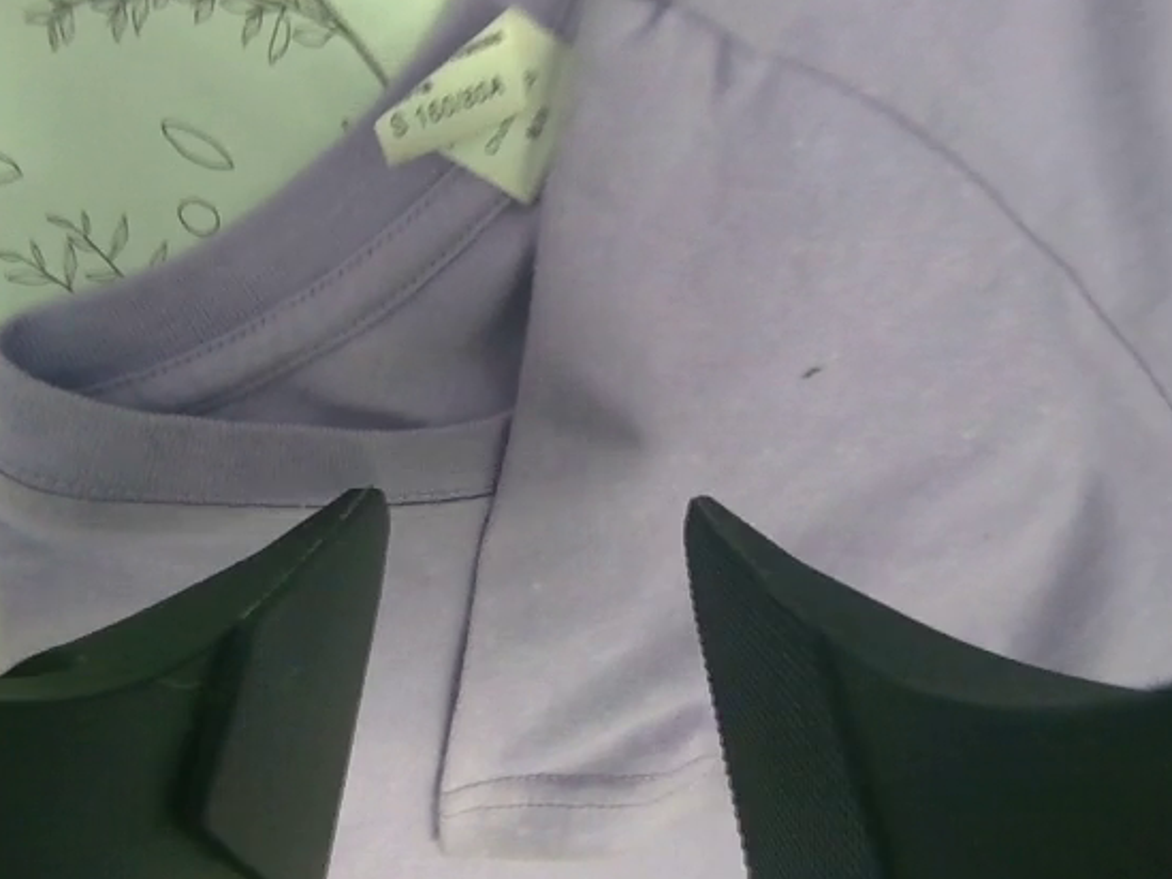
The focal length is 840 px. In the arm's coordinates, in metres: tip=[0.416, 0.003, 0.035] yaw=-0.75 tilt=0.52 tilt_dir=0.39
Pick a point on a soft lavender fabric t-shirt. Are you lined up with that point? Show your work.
Soft lavender fabric t-shirt: pixel (878, 274)
Where the gripper would land: (507, 463)
Gap right in the picture: about 0.075 m
Gap up in the picture: about 0.036 m
Picture right, in the arm's axes = (cos(yaw), sin(yaw)) = (cos(-0.75), sin(-0.75)) = (0.732, -0.682)
Picture up, in the arm's axes = (-sin(yaw), cos(yaw)) = (0.682, 0.732)
Move = gap right * picture right + gap up * picture up = 0.075 * (0.732, -0.682) + 0.036 * (0.682, 0.732) = (0.079, -0.025) m
Goal = tip + move = (0.416, 0.003) + (0.079, -0.025) = (0.495, -0.022) m
Distance to move = sqrt(0.079^2 + (-0.025)^2) = 0.083 m
Lined up (within 0.02 m)? 0.083 >= 0.02, so no
